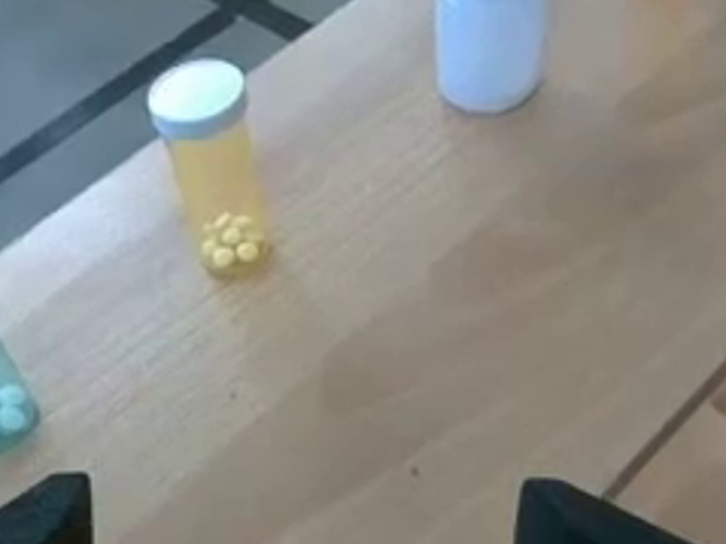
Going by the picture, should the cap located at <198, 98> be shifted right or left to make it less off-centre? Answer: Right.
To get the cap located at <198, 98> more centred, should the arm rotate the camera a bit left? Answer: Yes.
